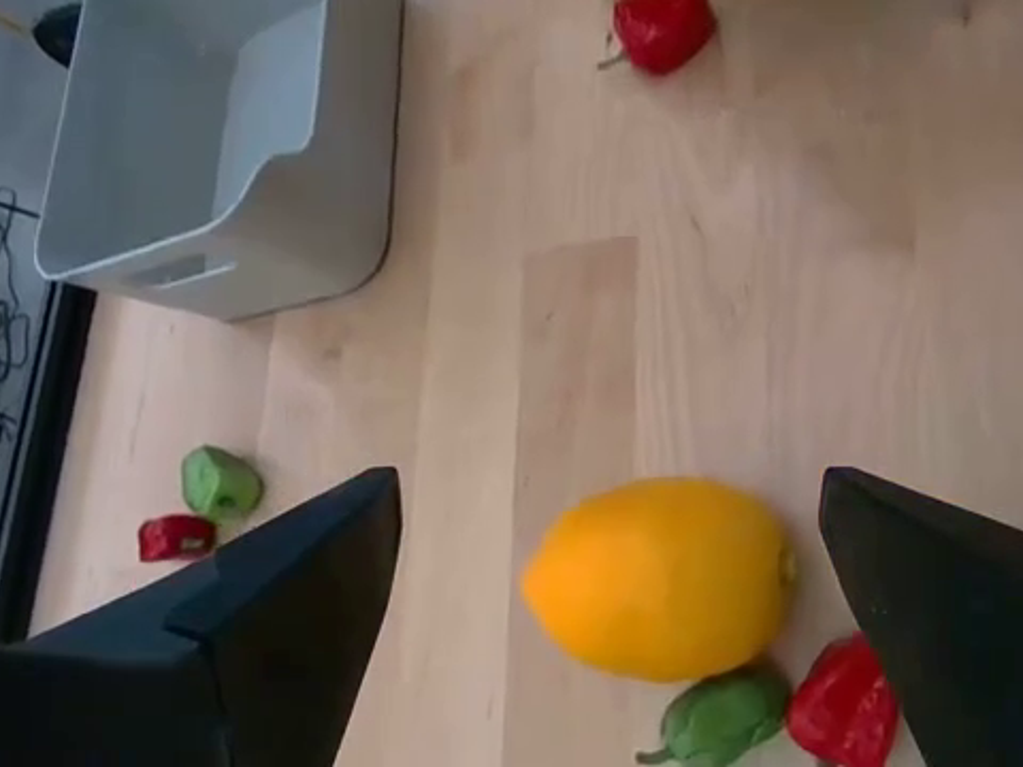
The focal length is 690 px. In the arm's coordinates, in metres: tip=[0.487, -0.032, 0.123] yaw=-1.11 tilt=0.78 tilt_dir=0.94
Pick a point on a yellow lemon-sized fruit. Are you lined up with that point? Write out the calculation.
Yellow lemon-sized fruit: at (657, 576)
Spot straight below the gripper: (718, 553)
Gap right in the picture ≈ -0.015 m
Gap up in the picture ≈ -0.006 m
Picture right, in the arm's axes = (cos(yaw), sin(yaw)) = (cos(-1.11), sin(-1.11)) = (0.445, -0.896)
Picture up, in the arm's axes = (-sin(yaw), cos(yaw)) = (0.896, 0.445)
Move = gap right · picture right + gap up · picture up = -0.015 · (0.445, -0.896) + (-0.006) · (0.896, 0.445) = (-0.012, 0.011) m
New position = tip + move = (0.487, -0.032) + (-0.012, 0.011) = (0.475, -0.021) m
Length of the move = √((-0.012)² + 0.011²) = 0.016 m
Lined up (within 0.02 m)? 0.016 < 0.02, so yes
